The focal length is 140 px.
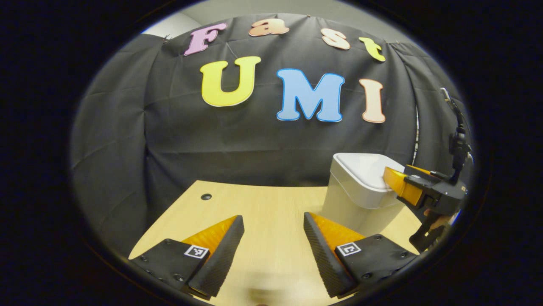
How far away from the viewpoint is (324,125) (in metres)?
0.738

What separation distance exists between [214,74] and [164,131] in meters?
0.542

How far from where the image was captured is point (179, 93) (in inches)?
25.49

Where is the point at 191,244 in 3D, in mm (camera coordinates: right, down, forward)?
(-64, 79, 71)

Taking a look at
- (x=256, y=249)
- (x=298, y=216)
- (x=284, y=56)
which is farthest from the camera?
(x=284, y=56)

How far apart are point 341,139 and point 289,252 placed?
740 millimetres

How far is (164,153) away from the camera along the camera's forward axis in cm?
75.5

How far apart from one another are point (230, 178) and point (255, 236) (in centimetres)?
48.4

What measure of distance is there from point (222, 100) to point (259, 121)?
260 millimetres

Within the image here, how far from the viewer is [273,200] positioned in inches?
24.64

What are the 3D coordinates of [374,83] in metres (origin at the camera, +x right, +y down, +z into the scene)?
(0.721, -0.576, 0.610)

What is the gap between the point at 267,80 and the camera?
66.0 cm

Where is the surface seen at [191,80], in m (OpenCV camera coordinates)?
(-0.511, -0.554, 0.628)

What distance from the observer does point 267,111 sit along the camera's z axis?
71.3 centimetres

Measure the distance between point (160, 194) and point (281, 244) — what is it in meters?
1.112

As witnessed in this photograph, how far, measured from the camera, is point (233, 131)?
2.421 ft

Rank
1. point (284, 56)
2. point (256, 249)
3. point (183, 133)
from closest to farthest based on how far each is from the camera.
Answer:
point (256, 249) < point (284, 56) < point (183, 133)

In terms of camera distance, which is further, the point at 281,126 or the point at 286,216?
the point at 281,126

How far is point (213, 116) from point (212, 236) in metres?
0.763

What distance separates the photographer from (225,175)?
32.04 inches

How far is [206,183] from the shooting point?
0.740 meters

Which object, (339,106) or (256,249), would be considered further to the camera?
(339,106)

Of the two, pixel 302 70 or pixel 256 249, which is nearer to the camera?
pixel 256 249
